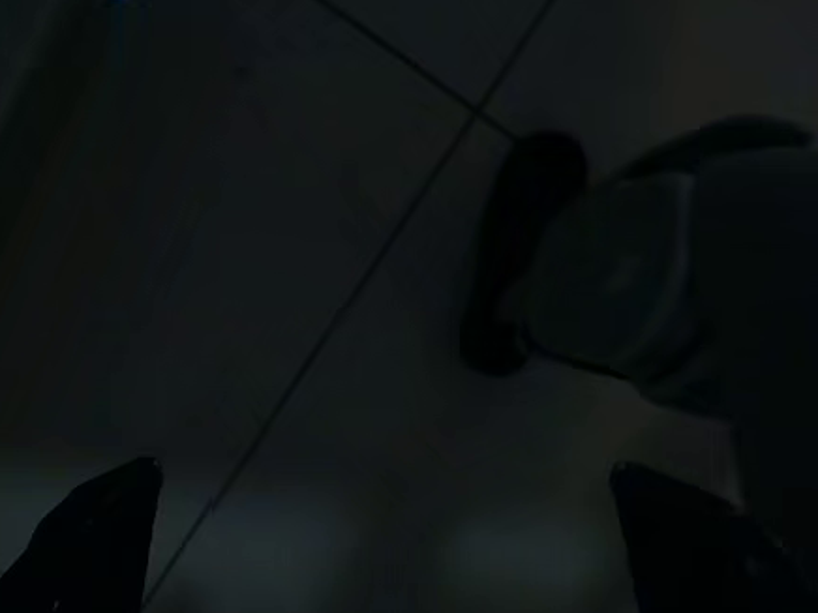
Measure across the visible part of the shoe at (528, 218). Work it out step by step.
True size ≈ 18.8 cm
Opposite edges: (479, 372), (556, 133)
Apparent size = √((556 − 479)² + (372 − 133)²) = 251 px
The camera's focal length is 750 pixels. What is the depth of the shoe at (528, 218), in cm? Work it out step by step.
Distance = focal length × true size ÷ apparent size = 750 × 18.8 ÷ 251 = 56.2 cm
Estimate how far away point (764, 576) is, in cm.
7.6
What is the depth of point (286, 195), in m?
0.569
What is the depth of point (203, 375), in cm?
60.2
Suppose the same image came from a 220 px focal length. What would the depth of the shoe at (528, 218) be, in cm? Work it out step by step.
Distance = focal length × true size ÷ apparent size = 220 × 18.8 ÷ 251 = 16.5 cm
